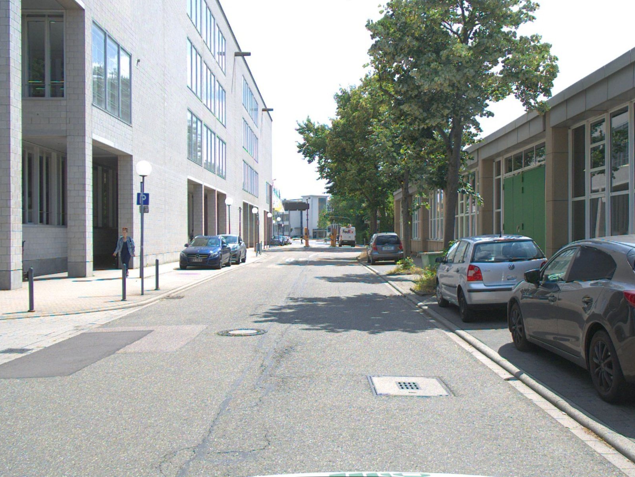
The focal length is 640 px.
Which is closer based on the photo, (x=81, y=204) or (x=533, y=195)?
(x=533, y=195)

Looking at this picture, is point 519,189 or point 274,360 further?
point 519,189

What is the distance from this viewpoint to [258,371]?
7.41m

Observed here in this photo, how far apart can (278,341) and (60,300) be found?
8.09m

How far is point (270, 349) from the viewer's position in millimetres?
8841

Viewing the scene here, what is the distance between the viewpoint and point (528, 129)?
19.1 metres

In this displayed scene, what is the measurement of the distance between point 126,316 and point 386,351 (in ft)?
22.0

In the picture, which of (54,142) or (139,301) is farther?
(54,142)

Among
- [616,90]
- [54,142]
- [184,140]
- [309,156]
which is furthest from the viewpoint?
[309,156]

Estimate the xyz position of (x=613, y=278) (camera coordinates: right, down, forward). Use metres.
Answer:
(2.76, 0.36, 5.85)

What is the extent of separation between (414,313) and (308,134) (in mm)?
59010

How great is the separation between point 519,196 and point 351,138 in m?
18.3

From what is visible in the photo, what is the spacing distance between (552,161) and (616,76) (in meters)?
4.17

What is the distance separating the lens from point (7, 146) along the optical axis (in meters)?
17.2

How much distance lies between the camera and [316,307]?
14.2 m

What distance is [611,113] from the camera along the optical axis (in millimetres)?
14716

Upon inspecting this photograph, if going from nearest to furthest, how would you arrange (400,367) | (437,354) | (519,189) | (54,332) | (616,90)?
1. (400,367)
2. (437,354)
3. (54,332)
4. (616,90)
5. (519,189)

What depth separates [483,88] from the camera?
674 inches

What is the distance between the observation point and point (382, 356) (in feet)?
27.2

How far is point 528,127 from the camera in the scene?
18972mm

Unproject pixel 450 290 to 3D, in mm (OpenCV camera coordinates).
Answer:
(2361, 880, 11284)

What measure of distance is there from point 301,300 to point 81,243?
10881 mm

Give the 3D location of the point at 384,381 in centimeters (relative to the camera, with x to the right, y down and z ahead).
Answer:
(72, 145, 682)
